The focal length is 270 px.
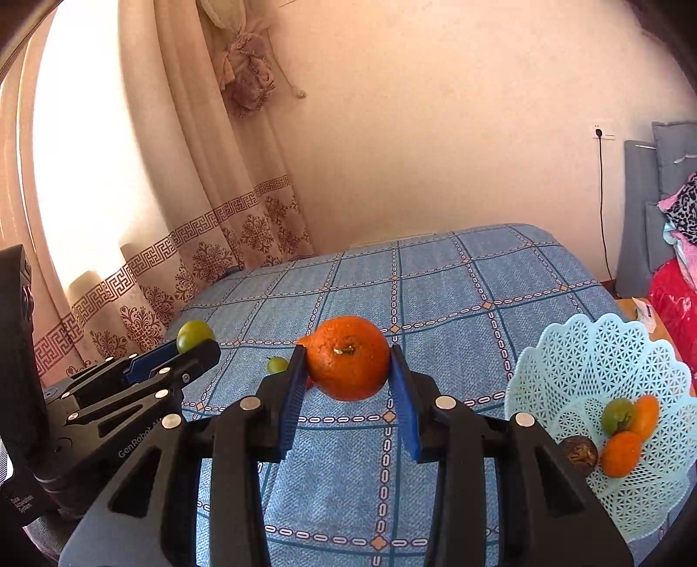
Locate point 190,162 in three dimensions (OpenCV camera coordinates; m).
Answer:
(-0.431, -0.343, 0.597)

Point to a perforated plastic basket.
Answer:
[579,362]

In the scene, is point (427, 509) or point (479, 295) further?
point (479, 295)

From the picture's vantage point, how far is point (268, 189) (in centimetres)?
110.3

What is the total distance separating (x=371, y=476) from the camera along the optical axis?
0.188 meters

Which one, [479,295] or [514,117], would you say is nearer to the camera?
[479,295]

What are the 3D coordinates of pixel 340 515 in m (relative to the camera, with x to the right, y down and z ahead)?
(-0.004, 0.191, 0.162)

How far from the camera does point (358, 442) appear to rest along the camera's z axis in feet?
0.731

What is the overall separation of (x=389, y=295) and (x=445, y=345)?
0.451ft

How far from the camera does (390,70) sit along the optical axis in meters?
0.808

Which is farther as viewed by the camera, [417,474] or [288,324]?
[288,324]

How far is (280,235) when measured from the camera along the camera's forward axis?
3.990 feet

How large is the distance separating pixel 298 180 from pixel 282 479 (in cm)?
116.8

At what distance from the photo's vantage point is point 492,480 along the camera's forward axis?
0.476 ft

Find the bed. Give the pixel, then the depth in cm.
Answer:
[435, 279], 41.0 cm

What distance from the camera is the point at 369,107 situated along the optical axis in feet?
3.004

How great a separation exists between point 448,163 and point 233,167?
0.826m

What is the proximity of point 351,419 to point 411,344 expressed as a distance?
4.61 inches

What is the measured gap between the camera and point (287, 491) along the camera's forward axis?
0.189 meters
